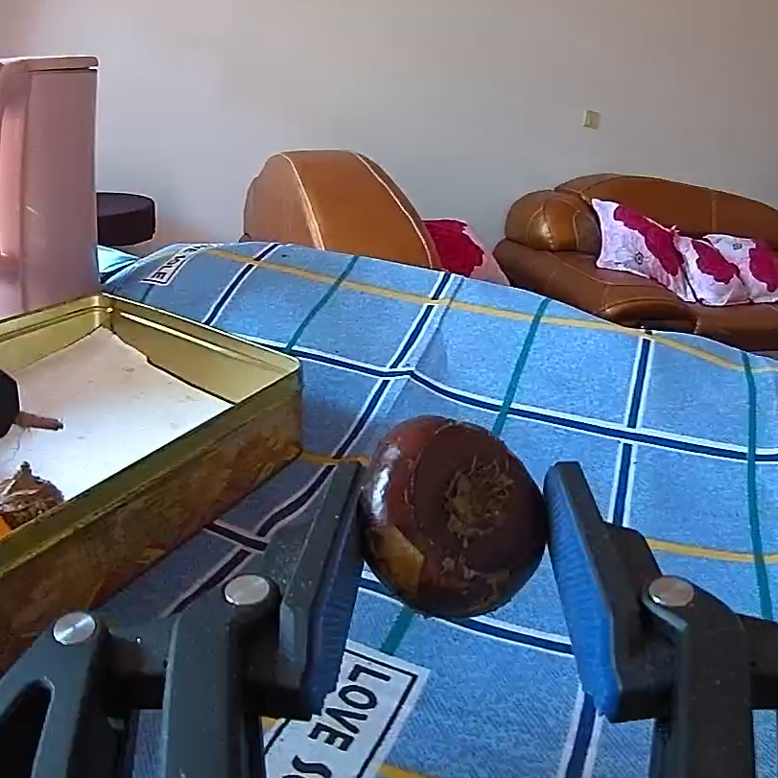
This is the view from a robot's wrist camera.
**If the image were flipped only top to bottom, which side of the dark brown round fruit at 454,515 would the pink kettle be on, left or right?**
Left

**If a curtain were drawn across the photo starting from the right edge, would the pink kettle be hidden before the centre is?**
No

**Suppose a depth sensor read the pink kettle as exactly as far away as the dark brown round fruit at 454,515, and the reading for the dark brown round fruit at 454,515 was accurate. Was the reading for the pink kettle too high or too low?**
Too low

